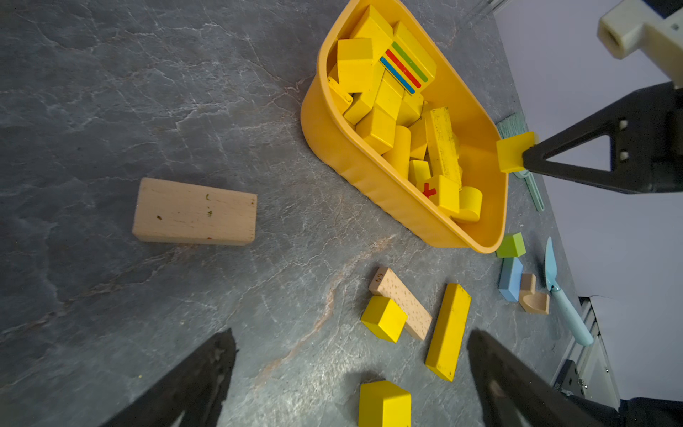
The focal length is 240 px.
- Compared with the yellow cube at <385, 408>, is the green block at <511, 249> farther from the camera or closer to it?
= farther
- Is the small yellow block at <449, 330> positioned left of the gripper?
= Nope.
- Relative to the green block at <511, 249>, where is the small yellow block at <449, 330> along the camera's left/right, up/down and forward/back axes? Use cm.
= 13.1 to the left, 6.5 down and 9.4 back
- When the green block at <511, 249> is moved to the yellow cube at <385, 408>, does it go right or left in the photo?
= left
- vertically in the picture, does the yellow cube at <385, 408> go down or up to reach the small yellow block at <449, 330>?
= up
